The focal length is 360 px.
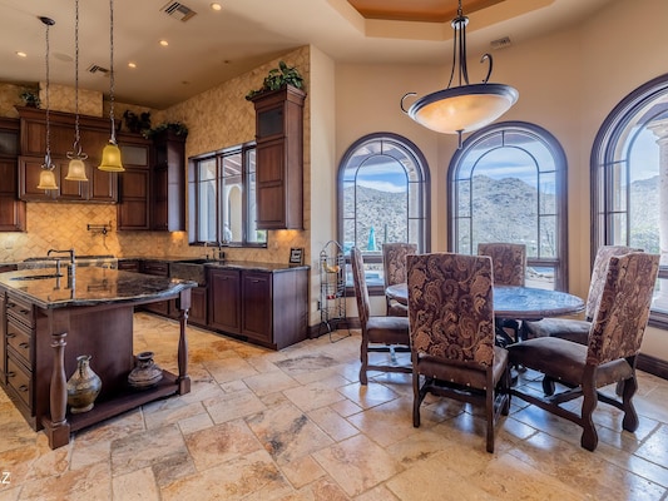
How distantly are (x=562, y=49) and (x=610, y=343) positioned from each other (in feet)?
11.6

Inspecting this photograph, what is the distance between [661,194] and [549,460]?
116 inches

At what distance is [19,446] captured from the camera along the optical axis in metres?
2.06

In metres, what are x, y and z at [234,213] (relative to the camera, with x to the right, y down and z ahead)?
(-1.52, -0.56, 5.36)

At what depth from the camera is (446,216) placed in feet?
16.1

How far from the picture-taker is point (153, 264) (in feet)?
18.2

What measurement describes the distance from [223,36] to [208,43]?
26 cm

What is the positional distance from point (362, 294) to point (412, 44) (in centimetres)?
322

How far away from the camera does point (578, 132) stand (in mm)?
4141

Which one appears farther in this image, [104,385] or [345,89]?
[345,89]

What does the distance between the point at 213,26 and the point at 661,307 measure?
531 cm

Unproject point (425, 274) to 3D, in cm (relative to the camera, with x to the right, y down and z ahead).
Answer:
(56, 15, 230)

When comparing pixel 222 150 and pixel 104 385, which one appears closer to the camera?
pixel 104 385

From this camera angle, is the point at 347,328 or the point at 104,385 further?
the point at 347,328

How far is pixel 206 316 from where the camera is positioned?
467 cm

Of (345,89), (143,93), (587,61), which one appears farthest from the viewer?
(143,93)

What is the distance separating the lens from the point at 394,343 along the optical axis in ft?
10.0

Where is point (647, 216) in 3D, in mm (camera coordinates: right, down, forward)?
(3049, -337, 3760)

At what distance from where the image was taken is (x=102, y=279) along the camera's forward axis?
2.87 metres

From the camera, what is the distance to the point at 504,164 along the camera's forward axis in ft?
15.2

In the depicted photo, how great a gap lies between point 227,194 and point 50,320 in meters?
3.69

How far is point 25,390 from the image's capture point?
2.34 meters

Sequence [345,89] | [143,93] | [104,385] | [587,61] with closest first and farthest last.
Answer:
[104,385] < [587,61] < [345,89] < [143,93]
